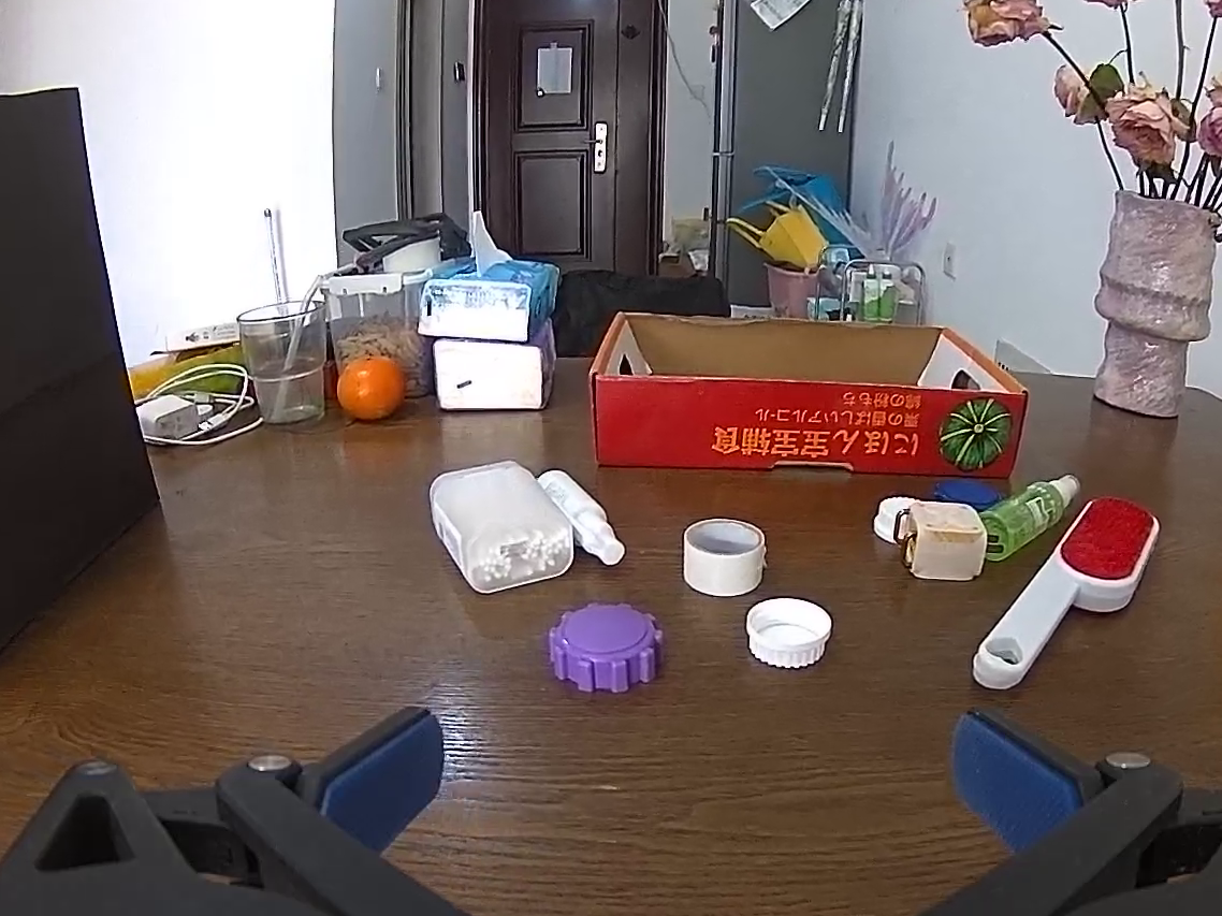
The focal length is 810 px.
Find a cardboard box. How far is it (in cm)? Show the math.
Location: (683, 393)
Opposite edges: (591, 388), (1026, 404)
Size in pixels = √((1026 − 591)² + (404 − 388)²) = 435 px
Real size ≈ 32.0 cm
Distance = focal length × real size ÷ size in pixels = 810 × 32.0 ÷ 435 = 59.6 cm
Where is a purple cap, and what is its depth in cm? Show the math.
Location: (599, 645)
Opposite edges: (549, 648), (660, 648)
Size in pixels = 660 − 549 = 111 px
Real size ≈ 5.1 cm
Distance = focal length × real size ÷ size in pixels = 810 × 5.1 ÷ 111 = 37.2 cm
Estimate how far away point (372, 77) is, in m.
2.723
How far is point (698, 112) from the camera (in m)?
4.336
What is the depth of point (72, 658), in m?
0.336
